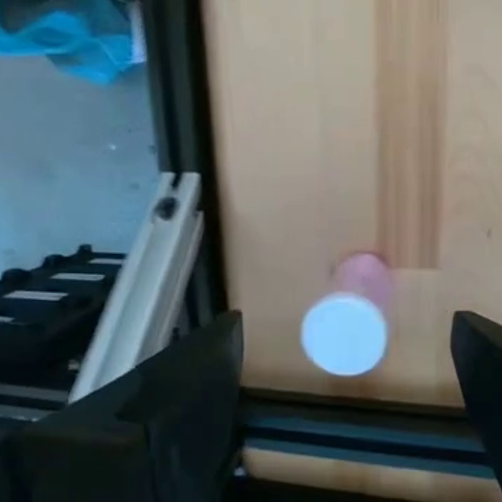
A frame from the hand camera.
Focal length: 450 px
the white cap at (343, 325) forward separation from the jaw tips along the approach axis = 2.2 cm
